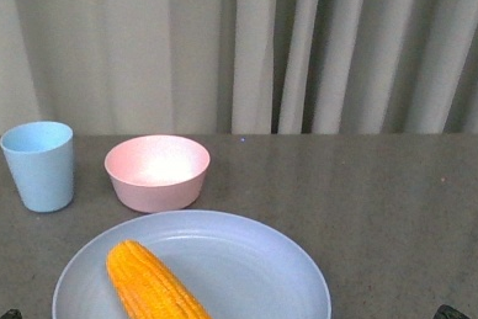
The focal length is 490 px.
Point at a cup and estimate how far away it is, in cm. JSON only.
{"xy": [53, 192], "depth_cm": 54.2}
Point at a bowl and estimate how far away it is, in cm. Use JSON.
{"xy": [157, 171], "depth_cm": 61.3}
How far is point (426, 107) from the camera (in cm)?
70.7
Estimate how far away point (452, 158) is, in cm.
66.7
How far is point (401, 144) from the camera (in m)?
0.71
